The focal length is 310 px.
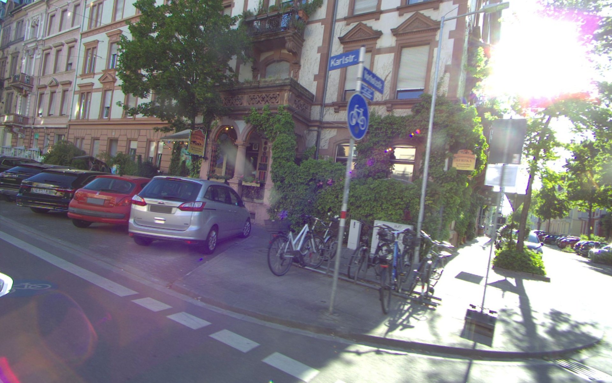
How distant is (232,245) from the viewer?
340 inches

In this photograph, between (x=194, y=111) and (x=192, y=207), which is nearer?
(x=192, y=207)

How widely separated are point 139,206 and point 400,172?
44.6 feet

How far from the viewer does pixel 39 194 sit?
8975mm

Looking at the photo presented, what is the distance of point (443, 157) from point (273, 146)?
615cm

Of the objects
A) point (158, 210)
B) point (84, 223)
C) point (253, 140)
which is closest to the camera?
point (158, 210)

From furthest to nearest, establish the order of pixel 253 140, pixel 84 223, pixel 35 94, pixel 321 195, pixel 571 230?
pixel 571 230, pixel 35 94, pixel 253 140, pixel 321 195, pixel 84 223

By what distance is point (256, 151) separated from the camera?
623 inches

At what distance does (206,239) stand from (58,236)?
356 cm

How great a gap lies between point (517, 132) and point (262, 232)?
27.5ft

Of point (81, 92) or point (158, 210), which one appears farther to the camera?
point (81, 92)

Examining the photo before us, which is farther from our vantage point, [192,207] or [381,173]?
[381,173]

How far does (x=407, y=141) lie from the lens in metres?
11.9

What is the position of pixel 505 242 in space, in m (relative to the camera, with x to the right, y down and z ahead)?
(7.72, 1.59, 12.26)

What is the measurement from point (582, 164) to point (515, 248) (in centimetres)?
2996

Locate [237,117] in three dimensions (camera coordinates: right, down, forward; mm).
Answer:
(-3056, -3436, 13708)

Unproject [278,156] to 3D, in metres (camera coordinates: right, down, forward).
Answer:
(-1.10, -1.57, 11.88)

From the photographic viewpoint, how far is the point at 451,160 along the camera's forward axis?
37.2ft

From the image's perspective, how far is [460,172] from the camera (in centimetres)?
1137

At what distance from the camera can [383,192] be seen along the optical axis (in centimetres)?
976

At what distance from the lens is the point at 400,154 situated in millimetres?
14103

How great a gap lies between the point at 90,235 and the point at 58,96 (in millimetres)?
27742

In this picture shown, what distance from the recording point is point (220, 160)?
16.9m
